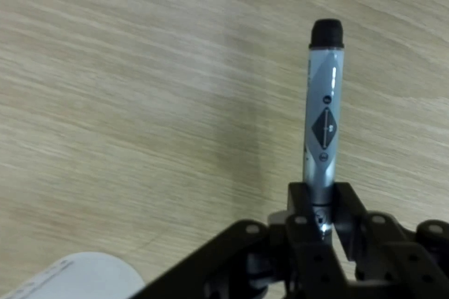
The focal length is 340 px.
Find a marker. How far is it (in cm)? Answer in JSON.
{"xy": [325, 63], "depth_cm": 14.8}
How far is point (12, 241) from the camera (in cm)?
19.6
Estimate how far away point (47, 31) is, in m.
0.177
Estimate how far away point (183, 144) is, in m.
0.193
